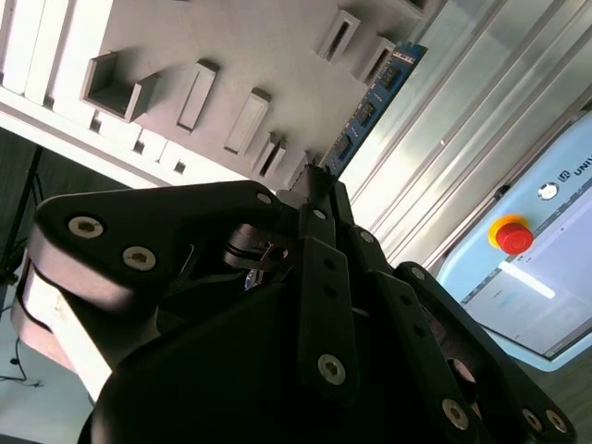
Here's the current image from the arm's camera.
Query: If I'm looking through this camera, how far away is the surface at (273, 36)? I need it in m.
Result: approximately 0.281 m
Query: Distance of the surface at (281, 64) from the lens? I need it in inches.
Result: approximately 11.5 in
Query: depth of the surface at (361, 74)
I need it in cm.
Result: approximately 27.9 cm
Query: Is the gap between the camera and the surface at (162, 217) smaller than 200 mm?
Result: yes
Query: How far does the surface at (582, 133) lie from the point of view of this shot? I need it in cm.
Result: approximately 30.1 cm
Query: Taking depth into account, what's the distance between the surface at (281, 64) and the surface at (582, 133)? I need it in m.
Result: approximately 0.255 m
